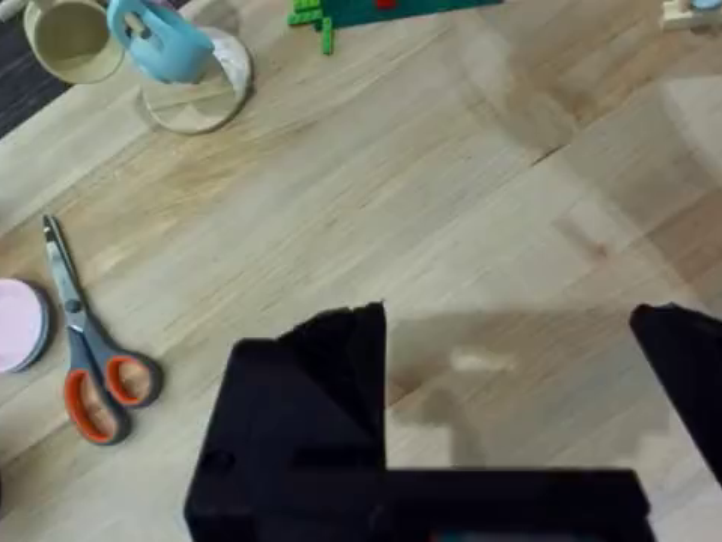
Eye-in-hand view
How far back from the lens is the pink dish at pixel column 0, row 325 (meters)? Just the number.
0.481
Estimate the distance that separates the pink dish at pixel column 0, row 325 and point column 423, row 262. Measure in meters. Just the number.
0.364
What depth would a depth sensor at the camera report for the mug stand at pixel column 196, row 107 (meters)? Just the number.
0.485
